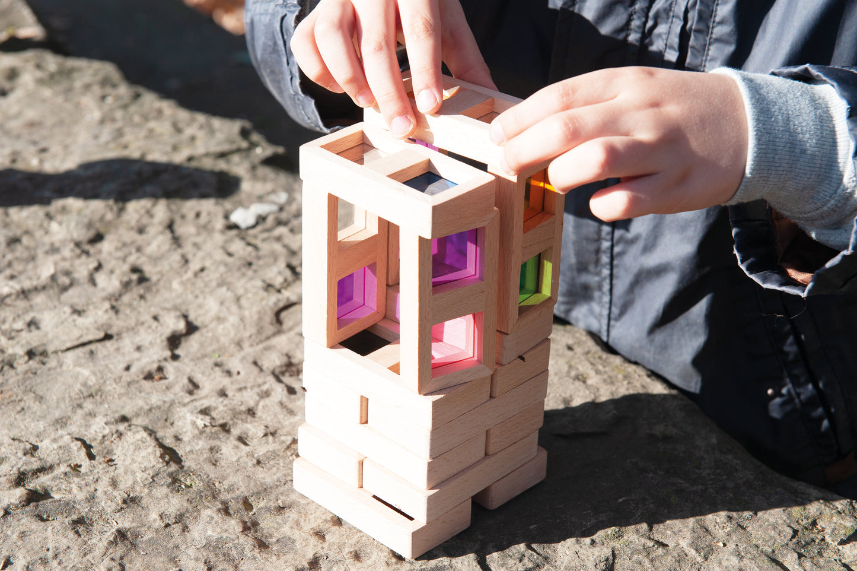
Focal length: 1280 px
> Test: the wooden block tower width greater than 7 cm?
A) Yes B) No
A)
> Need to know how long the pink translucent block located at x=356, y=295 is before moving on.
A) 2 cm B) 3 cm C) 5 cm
B)
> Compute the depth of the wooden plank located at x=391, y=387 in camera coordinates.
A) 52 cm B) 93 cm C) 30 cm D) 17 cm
A)
